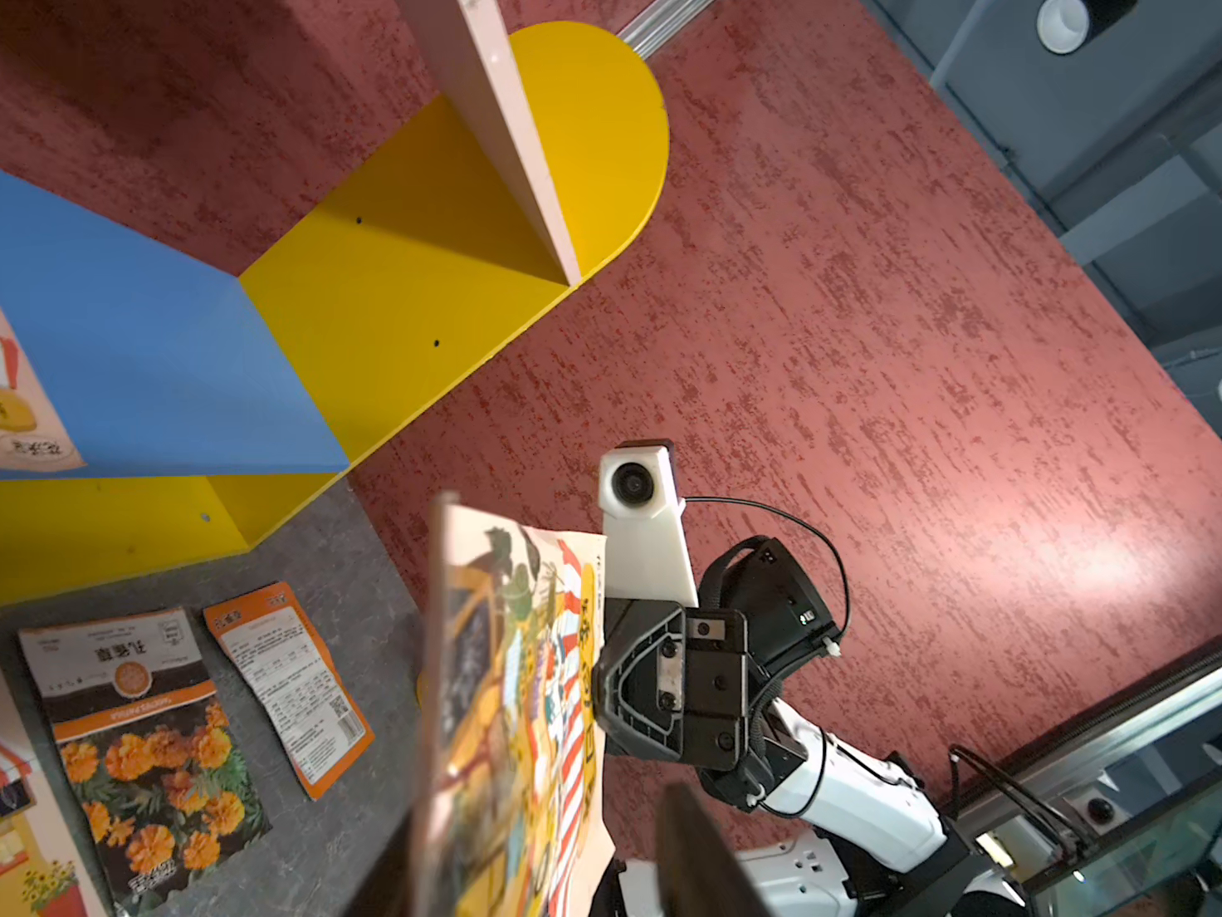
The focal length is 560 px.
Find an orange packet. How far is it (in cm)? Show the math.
Location: (259, 625)
Opposite edges: (242, 595), (346, 769)
Size in the image = sqrt((346 - 242)**2 + (769 - 595)**2) = 203 px
Physical size ~ 17.5 cm
Distance from the camera = focal length * physical size / size in the image = 560 * 17.5 / 203 = 48.3 cm
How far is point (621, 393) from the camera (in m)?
0.80
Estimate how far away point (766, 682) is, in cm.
33.1
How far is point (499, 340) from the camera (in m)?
0.50
